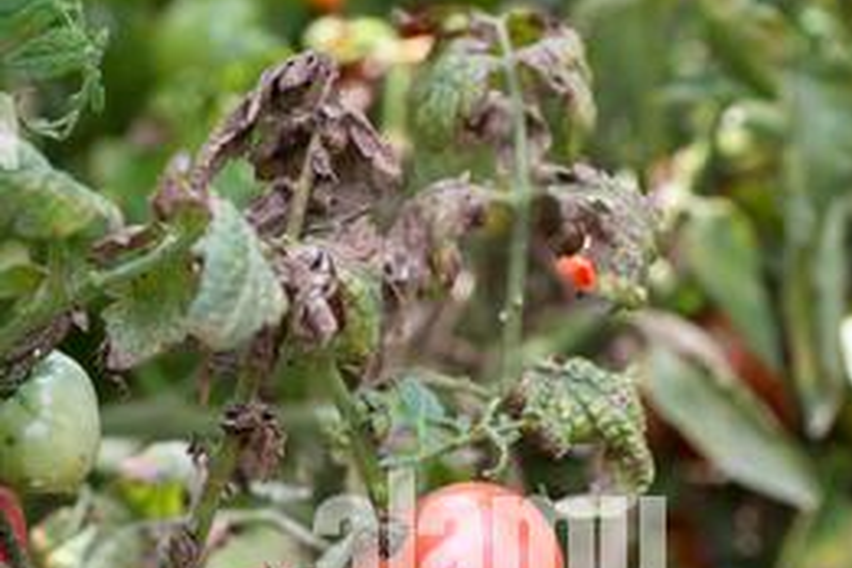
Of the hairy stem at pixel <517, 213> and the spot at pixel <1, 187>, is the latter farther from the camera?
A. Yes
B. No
B
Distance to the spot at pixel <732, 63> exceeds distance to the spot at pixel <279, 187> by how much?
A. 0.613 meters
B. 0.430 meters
B
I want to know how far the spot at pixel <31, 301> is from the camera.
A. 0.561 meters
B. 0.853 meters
B
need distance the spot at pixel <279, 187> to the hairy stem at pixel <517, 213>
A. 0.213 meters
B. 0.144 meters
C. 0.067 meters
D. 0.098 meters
D
